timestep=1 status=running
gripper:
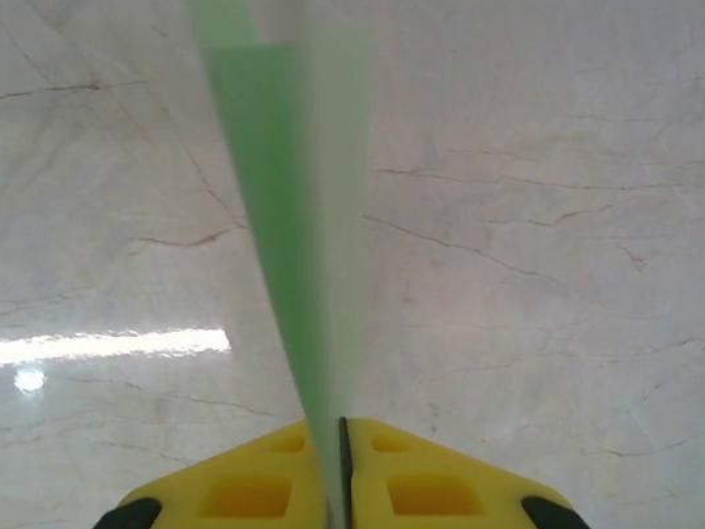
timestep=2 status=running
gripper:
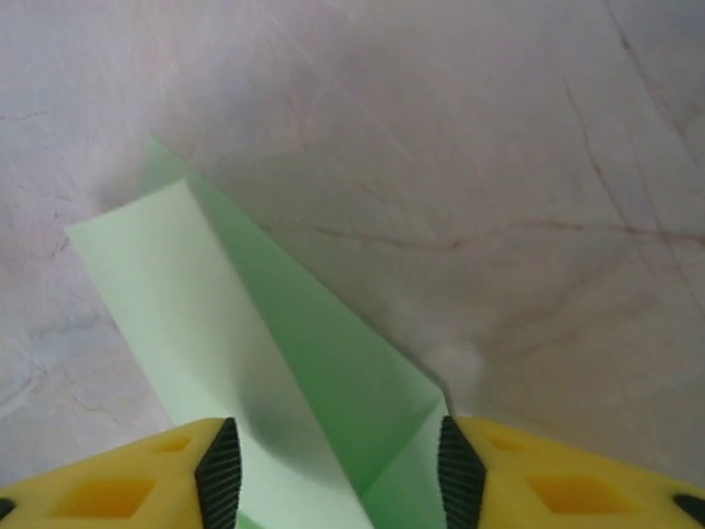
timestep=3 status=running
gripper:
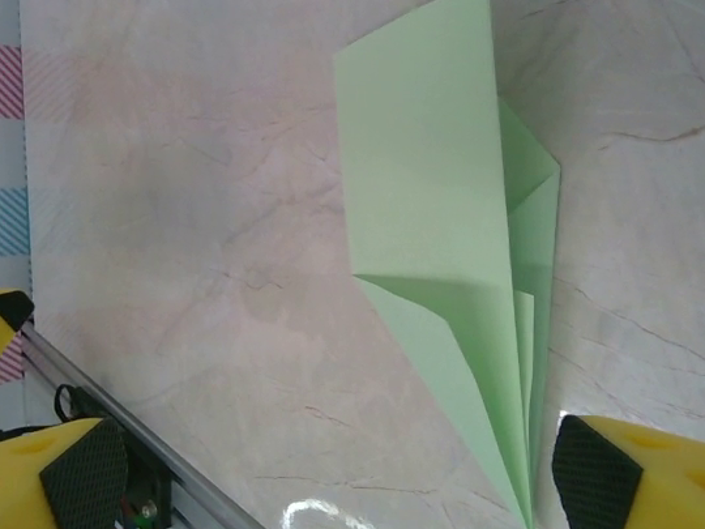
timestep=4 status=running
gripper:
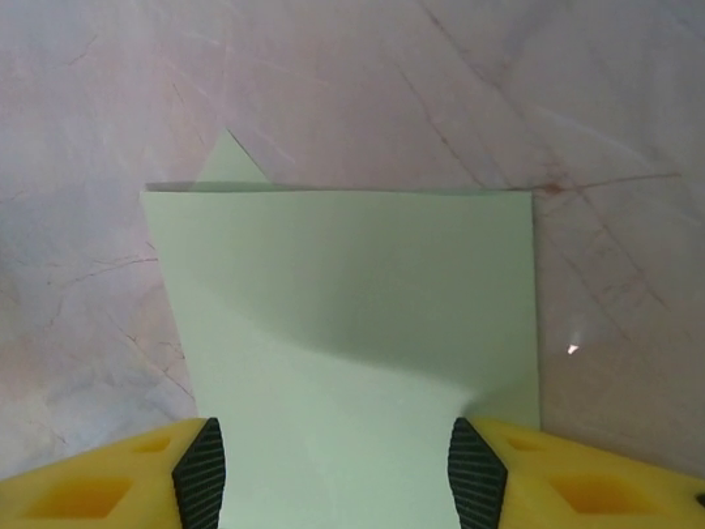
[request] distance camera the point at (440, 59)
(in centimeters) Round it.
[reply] 7
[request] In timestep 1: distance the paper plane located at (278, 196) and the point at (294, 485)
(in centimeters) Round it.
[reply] 12
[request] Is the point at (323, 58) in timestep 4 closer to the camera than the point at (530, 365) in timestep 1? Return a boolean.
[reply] true
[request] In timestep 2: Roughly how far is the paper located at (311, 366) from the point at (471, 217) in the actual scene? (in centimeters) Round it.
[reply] 5
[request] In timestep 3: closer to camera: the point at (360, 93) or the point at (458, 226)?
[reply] point at (458, 226)
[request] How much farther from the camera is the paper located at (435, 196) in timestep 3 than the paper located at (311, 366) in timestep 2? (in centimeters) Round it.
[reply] 8
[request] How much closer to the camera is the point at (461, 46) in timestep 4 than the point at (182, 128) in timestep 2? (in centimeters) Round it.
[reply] 5
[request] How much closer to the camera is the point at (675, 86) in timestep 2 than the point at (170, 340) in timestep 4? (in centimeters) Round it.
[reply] 8
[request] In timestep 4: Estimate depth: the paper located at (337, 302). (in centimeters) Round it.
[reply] 10
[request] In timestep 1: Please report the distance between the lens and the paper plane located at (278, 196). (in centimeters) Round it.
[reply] 18
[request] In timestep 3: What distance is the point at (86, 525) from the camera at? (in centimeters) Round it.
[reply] 8
